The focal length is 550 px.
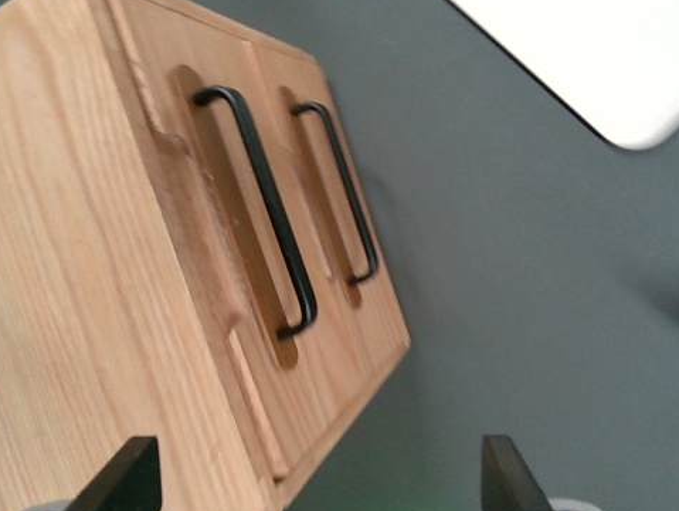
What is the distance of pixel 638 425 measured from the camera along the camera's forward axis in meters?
0.542

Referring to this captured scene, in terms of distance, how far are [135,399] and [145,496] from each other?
211 mm

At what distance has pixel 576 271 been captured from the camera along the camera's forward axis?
0.540 m

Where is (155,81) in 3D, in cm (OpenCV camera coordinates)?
(-10.8, -10.2, 32.1)

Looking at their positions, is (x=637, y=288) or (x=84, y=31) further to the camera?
(x=637, y=288)

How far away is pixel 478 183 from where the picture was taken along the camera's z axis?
1.843ft

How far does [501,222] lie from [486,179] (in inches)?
1.82

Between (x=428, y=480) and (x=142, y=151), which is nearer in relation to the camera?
(x=142, y=151)

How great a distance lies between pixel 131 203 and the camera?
0.995ft

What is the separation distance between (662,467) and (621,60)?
1.320 ft

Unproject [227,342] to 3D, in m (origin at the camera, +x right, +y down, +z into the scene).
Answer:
(-0.064, 0.050, 0.314)

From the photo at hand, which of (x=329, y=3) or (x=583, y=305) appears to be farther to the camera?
(x=329, y=3)

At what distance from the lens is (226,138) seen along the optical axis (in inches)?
14.44

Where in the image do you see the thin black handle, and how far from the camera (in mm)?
(271, 200), 347 mm

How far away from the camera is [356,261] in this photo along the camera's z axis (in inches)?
20.38

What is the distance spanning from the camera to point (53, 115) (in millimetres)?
315

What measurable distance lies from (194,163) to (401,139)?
0.304 metres

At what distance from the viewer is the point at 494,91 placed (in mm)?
540
